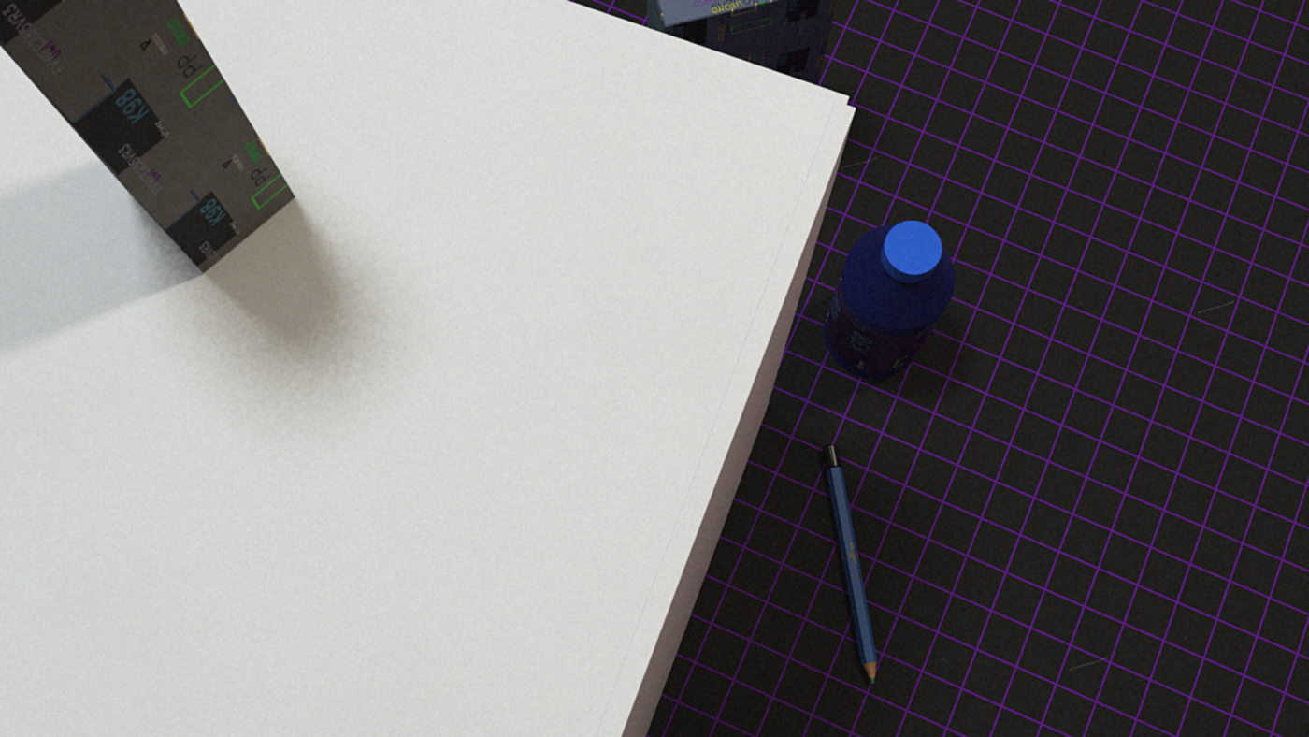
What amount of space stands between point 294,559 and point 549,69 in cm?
18.5

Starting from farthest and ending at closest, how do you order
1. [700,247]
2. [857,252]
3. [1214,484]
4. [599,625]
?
[1214,484]
[857,252]
[700,247]
[599,625]

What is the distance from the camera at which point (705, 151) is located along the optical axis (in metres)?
0.501

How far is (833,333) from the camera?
88.3 cm

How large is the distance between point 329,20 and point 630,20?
1.588 feet

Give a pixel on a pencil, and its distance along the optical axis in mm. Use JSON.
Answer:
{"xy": [850, 559], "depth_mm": 870}

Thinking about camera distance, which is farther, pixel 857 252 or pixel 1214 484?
pixel 1214 484

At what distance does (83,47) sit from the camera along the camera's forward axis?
359mm

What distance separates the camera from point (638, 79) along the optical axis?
1.668ft

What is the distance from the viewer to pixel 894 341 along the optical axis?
0.833 meters

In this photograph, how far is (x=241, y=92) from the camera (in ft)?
1.663

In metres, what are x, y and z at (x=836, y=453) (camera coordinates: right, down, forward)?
(0.109, 0.051, 0.887)

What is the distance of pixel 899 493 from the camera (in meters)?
0.890

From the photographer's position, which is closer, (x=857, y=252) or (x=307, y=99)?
(x=307, y=99)

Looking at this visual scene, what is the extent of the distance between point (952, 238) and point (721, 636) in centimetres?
28.8

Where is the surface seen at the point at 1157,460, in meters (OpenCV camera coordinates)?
(0.304, 0.056, 0.895)

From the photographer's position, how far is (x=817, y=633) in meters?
0.867

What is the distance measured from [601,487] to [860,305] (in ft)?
1.222
